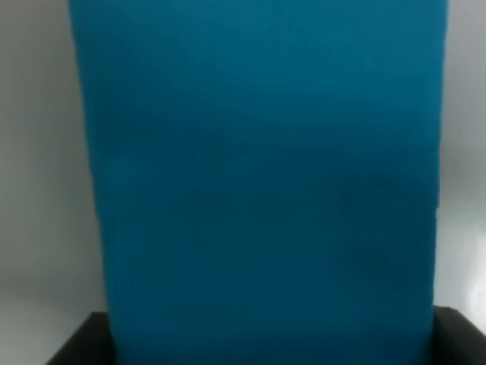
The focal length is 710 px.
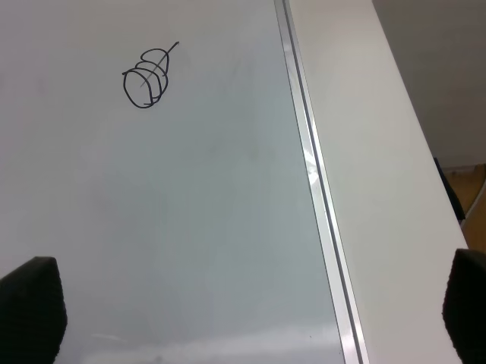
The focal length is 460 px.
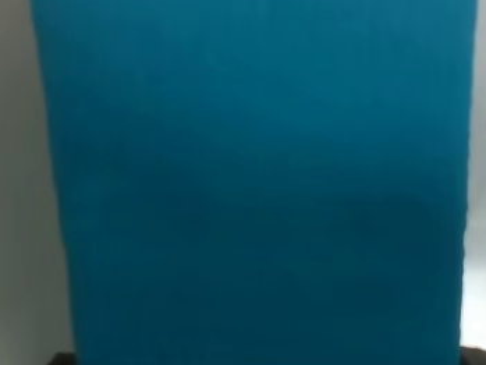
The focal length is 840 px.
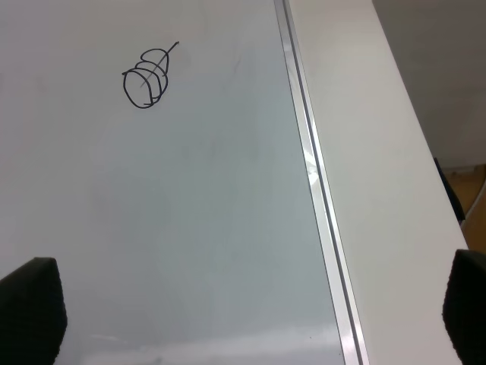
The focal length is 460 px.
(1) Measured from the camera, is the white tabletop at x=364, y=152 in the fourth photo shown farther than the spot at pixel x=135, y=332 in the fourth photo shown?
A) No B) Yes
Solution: B) Yes
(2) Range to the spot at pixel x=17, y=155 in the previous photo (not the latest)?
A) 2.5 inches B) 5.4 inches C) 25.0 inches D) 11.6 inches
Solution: B) 5.4 inches
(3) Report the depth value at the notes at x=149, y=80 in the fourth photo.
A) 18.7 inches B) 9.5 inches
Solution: A) 18.7 inches
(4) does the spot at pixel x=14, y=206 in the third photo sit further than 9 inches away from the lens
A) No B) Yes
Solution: A) No
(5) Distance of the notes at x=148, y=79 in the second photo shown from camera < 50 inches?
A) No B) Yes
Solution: B) Yes
